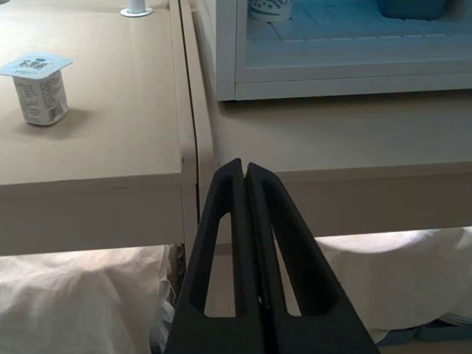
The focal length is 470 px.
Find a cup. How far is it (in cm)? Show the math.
Pixel: (37, 89)
Endpoints: (26, 54), (64, 117)
Apparent span = √((64 − 26)² + (117 − 54)²) = 74 px
Real span ≈ 7.9 cm
Distance from the camera = focal length × real span ÷ apparent span = 470 × 7.9 ÷ 74 = 50.2 cm
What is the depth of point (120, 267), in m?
0.731
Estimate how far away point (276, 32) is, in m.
0.583
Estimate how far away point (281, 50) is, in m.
0.540
